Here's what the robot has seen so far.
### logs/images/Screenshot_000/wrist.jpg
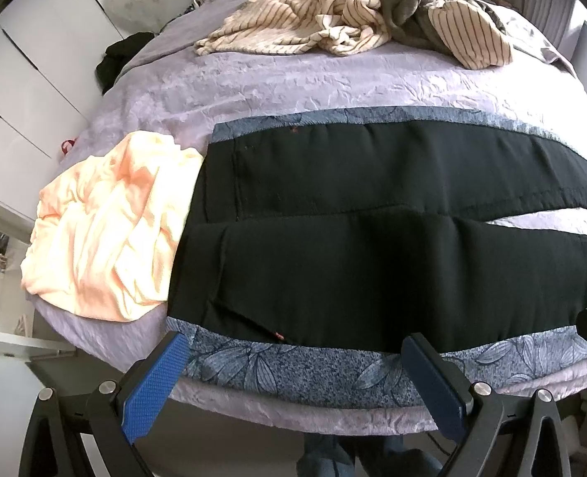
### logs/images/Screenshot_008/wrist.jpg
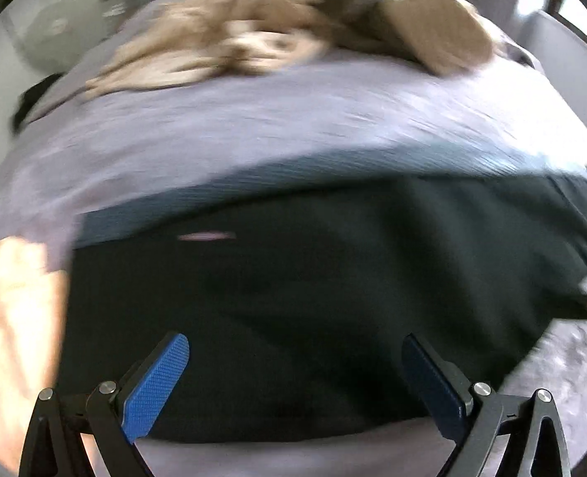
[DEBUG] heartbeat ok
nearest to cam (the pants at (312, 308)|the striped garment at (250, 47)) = pants
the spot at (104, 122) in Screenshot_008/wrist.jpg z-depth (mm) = 258
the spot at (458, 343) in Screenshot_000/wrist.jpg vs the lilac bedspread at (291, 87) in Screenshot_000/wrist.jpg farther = lilac bedspread at (291, 87) in Screenshot_000/wrist.jpg
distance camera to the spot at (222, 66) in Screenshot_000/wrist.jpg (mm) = 469
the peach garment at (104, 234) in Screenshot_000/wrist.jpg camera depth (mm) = 320
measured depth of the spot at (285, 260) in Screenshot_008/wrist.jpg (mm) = 148
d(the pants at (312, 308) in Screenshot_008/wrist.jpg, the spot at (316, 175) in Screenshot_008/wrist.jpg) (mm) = 93
